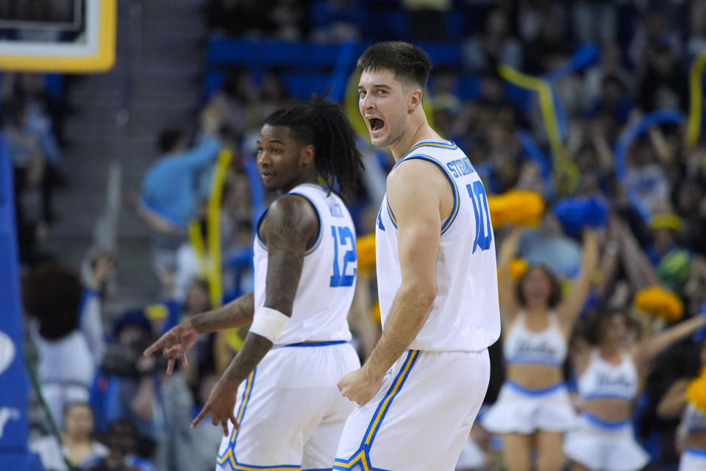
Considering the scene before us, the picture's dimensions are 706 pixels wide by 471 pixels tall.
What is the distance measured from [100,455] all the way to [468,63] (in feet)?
49.1

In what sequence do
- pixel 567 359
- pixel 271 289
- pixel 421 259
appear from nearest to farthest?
pixel 421 259 → pixel 271 289 → pixel 567 359

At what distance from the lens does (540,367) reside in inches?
587

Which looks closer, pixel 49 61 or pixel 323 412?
pixel 323 412

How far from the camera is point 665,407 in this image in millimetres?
14125

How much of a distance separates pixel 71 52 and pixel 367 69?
4.61 metres

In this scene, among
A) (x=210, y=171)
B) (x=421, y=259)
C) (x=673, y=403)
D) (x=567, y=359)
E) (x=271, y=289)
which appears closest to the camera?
(x=421, y=259)

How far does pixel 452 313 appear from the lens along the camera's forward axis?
695 centimetres

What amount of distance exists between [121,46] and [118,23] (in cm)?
66

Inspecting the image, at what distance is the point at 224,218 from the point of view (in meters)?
20.7

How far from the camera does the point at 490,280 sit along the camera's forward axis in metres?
7.27

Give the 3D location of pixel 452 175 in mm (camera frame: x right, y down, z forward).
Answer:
(351, -211, 6934)

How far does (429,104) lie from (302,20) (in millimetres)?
3445

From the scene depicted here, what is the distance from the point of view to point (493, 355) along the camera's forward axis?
16547mm

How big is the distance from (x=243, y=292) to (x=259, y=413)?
404 inches

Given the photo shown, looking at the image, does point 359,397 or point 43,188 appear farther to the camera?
point 43,188

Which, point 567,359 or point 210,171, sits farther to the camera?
point 210,171

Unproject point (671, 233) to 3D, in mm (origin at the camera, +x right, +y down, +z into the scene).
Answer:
(3264, -19, 20203)

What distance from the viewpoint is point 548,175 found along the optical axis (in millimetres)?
24078

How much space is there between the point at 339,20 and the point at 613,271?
997 cm

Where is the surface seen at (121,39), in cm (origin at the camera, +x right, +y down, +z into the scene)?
(-320, -271, 2725)

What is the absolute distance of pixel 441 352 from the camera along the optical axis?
22.7 feet

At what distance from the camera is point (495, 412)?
1492cm
